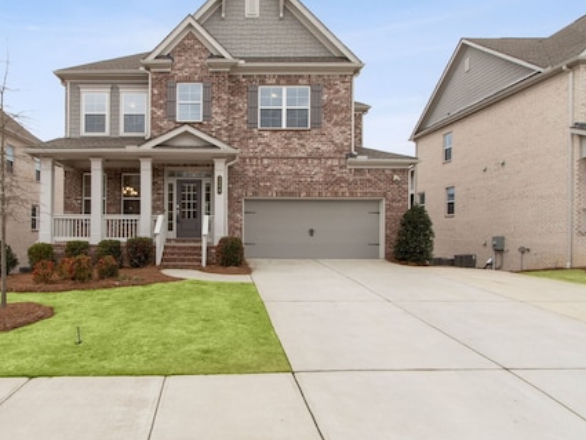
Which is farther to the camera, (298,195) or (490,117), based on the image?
(490,117)

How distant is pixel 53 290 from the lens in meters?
8.78

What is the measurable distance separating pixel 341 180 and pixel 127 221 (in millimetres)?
8122

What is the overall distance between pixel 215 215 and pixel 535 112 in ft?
43.5

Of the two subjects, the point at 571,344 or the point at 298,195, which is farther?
the point at 298,195

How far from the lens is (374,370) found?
4.93 metres

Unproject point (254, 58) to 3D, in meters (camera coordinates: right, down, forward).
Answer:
(-1.59, -6.37, 15.98)

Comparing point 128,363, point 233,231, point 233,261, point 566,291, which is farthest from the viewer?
point 233,231

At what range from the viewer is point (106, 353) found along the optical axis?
5058 mm

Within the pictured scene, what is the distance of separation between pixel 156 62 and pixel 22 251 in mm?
12445

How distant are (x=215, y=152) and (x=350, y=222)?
19.8ft

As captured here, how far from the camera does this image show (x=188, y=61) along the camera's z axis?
48.2 feet

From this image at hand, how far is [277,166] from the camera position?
612 inches

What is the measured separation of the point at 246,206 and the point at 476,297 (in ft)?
28.9

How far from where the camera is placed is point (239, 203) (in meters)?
15.3

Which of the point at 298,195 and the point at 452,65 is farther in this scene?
the point at 452,65

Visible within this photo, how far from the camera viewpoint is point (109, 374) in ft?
14.6

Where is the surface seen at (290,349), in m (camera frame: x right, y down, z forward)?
(-0.06, 1.80, 5.56)

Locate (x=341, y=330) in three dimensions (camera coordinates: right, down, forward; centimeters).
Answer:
(74, 175, 648)

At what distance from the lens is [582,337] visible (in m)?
6.57

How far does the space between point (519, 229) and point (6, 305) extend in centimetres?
1817

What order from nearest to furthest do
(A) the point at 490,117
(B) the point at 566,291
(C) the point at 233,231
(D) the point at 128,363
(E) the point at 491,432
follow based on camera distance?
(E) the point at 491,432, (D) the point at 128,363, (B) the point at 566,291, (C) the point at 233,231, (A) the point at 490,117

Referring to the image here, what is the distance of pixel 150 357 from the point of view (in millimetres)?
4972
